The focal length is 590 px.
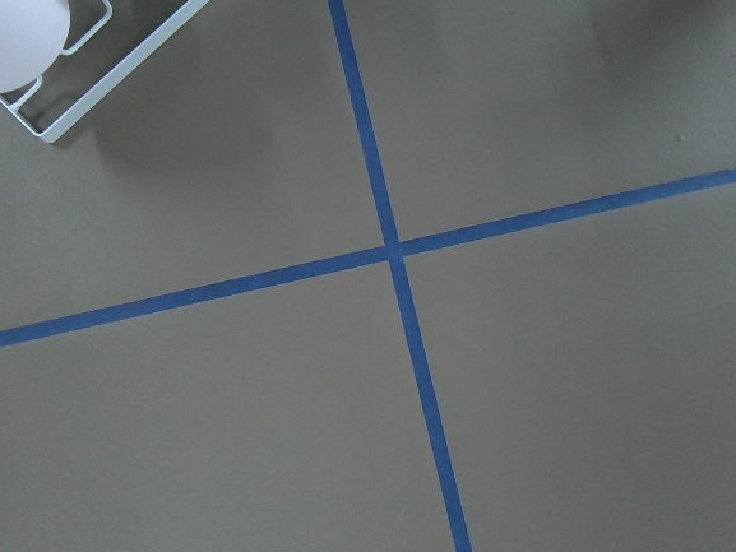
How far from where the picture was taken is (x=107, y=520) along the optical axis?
0.373m

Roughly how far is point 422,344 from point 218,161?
0.597ft

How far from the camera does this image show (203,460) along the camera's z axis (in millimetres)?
377

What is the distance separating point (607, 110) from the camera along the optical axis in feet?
1.322

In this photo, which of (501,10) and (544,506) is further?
(501,10)

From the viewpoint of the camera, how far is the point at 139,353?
1.260 feet

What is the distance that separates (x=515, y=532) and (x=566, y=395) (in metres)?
0.093

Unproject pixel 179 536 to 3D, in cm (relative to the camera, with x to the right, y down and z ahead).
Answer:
(-11.9, 16.4, 37.2)

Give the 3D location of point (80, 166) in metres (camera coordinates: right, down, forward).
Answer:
(-0.190, -0.073, 0.397)

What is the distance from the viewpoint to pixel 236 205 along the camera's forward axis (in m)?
0.395

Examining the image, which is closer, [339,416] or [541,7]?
[339,416]

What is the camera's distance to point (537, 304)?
0.389 metres

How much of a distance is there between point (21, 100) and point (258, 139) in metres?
0.157

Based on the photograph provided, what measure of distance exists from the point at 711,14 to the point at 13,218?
49.3 centimetres

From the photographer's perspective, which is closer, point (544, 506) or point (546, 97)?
point (544, 506)

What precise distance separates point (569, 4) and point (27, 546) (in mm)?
505

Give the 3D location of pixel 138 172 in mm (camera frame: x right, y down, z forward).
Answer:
(-152, -68, 397)

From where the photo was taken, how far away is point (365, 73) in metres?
0.405

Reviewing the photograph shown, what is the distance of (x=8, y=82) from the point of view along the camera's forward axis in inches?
12.10

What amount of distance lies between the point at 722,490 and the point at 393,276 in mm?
254

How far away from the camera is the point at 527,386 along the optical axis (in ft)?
1.257
